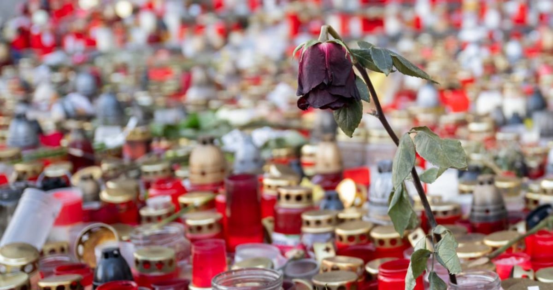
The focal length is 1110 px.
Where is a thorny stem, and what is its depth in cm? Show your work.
Location: (396, 141)
Endpoints: (332, 35), (455, 282)
Apparent span = √((455 - 332)² + (282 - 35)²) = 276 px
Physical span ≈ 29.8 cm
Distance from the camera = focal length · physical span / apparent span = 1110 · 29.8 / 276 = 119.8 cm
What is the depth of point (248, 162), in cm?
206.0
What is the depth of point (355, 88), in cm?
116.5
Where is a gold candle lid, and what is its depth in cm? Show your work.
Location: (254, 263)
Endpoints: (232, 265), (272, 262)
Apparent span = √((272 - 232)² + (265 - 262)²) = 40 px
Physical span ≈ 5.3 cm
Distance from the camera = focal length · physical span / apparent span = 1110 · 5.3 / 40 = 147.1 cm
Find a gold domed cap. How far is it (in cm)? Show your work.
Location: (343, 264)
Endpoints: (320, 262), (362, 266)
Apparent span = √((362 - 320)² + (266 - 262)²) = 42 px
Physical span ≈ 5.6 cm
Distance from the camera = focal length · physical span / apparent span = 1110 · 5.6 / 42 = 148.0 cm
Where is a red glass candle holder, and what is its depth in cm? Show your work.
Location: (242, 210)
Endpoints: (242, 175), (243, 242)
Apparent span = √((243 - 242)² + (242 - 175)²) = 67 px
Physical span ≈ 10.6 cm
Distance from the camera = focal length · physical span / apparent span = 1110 · 10.6 / 67 = 175.6 cm
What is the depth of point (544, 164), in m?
2.07
